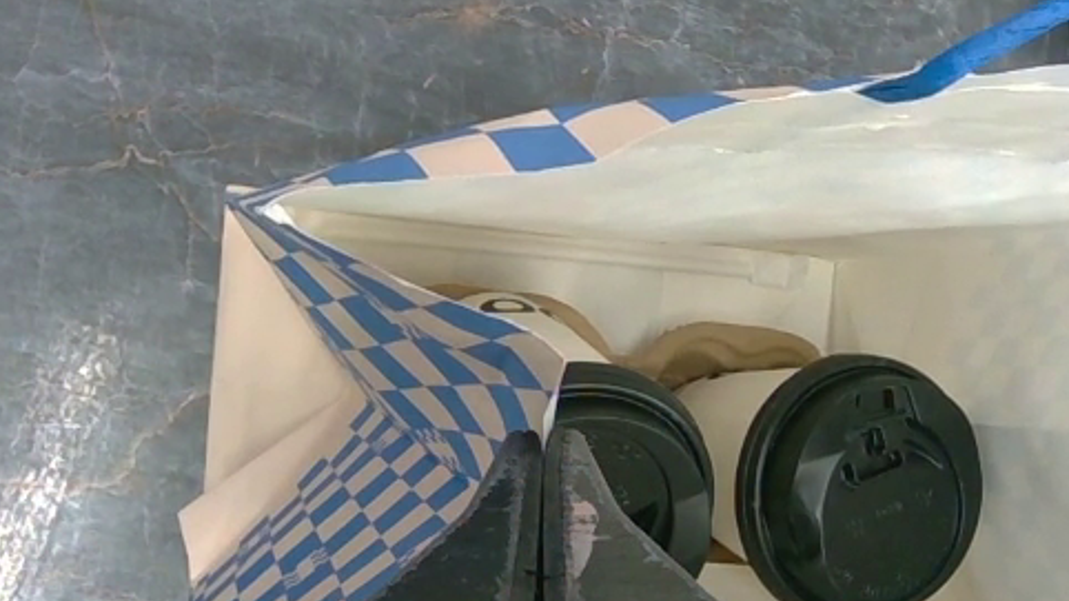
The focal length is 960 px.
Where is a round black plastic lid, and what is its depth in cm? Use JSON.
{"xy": [615, 409], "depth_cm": 27.4}
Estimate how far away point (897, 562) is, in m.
0.307
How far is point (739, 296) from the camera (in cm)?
43.8
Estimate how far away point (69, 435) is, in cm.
34.6
